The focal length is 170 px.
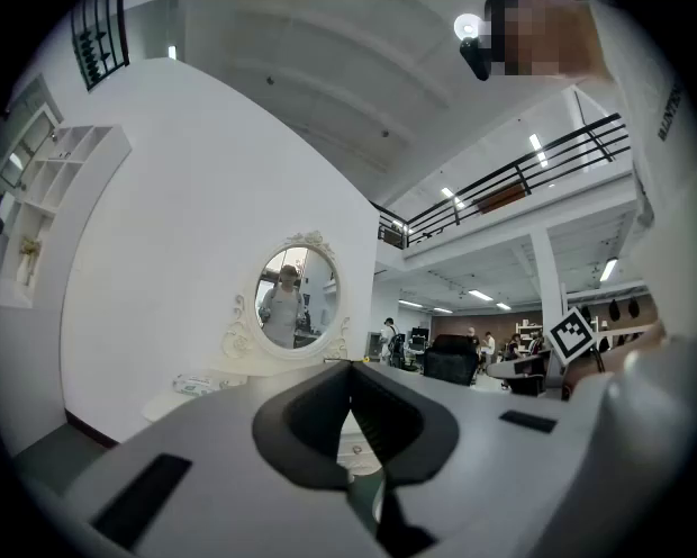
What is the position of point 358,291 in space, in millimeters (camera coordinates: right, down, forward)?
(62, 84, 1094)

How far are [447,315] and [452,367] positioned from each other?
4839mm

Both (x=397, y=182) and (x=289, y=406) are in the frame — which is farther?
(x=397, y=182)

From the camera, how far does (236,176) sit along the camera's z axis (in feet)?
2.634

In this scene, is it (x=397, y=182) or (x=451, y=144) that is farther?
(x=397, y=182)

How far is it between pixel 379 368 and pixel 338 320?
0.876 metres

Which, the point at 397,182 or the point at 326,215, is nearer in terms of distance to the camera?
the point at 326,215

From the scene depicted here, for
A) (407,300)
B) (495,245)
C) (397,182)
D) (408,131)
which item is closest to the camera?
(495,245)

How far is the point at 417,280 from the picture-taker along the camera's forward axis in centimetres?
423.0

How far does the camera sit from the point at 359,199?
1.240 metres

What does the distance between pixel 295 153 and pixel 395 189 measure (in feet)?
13.791

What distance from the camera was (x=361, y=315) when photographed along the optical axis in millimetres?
1081

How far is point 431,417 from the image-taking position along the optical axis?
0.048 meters

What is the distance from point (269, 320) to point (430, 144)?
473.6cm

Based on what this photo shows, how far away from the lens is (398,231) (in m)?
3.603

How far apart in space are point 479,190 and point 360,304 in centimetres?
325.1

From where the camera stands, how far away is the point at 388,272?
12.624 feet

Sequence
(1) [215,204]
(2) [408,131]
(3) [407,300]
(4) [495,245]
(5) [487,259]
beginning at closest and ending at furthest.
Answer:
(1) [215,204] → (4) [495,245] → (5) [487,259] → (2) [408,131] → (3) [407,300]

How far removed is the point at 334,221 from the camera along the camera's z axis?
3.554 ft

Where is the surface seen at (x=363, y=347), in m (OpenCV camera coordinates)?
(0.098, 0.442, 1.053)

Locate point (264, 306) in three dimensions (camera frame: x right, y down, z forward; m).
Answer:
(-0.426, 0.140, 0.806)

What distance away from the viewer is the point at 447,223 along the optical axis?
9.398 feet

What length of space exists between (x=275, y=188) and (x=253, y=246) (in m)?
0.401
